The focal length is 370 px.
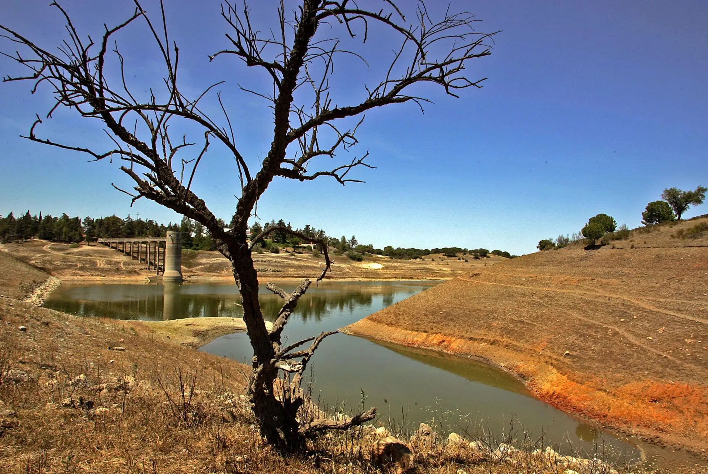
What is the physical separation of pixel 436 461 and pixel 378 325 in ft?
65.4

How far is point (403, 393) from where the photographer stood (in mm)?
13570

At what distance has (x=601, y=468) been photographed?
5.23 metres

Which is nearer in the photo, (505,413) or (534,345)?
(505,413)

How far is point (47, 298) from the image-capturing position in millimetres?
31156

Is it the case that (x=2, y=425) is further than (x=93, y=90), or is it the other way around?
(x=2, y=425)

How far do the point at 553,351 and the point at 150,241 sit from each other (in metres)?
62.4

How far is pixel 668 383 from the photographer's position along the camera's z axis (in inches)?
467

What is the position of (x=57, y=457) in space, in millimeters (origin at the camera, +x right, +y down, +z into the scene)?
(-2898, 2150, 3646)

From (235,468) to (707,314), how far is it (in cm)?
1956

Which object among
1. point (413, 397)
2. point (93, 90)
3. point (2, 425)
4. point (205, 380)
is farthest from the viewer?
point (413, 397)

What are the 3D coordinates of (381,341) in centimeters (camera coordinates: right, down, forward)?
(165, 625, 2245)

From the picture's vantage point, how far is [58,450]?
12.4ft

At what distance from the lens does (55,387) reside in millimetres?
5758

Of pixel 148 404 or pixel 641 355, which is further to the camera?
pixel 641 355

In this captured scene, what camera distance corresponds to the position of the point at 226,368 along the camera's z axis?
13.1 meters

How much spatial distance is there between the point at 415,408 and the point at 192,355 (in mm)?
8285

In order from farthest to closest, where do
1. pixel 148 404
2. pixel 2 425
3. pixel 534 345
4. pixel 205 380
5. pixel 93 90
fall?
pixel 534 345 > pixel 205 380 > pixel 148 404 > pixel 2 425 > pixel 93 90

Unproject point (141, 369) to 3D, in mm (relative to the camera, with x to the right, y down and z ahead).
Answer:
(-5423, 3377, 9523)

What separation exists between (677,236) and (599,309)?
12.9m

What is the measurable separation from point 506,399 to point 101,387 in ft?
41.7

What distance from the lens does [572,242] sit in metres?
35.1

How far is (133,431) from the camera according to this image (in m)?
4.54
